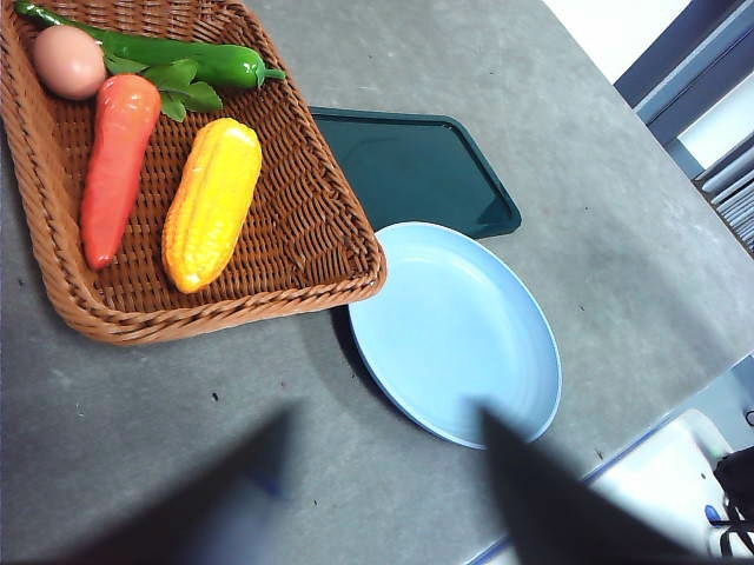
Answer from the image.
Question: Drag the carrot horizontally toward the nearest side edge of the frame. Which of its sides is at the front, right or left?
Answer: left

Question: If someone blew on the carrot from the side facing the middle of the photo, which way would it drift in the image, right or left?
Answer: left

